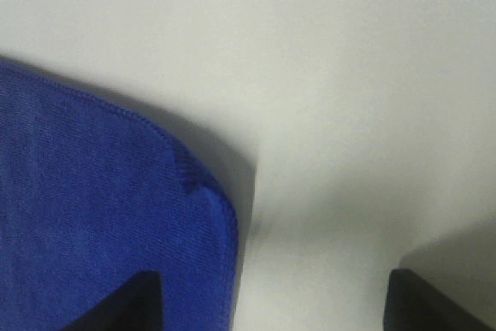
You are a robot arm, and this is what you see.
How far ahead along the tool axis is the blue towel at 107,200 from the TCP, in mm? ~64 mm
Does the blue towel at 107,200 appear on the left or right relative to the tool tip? left
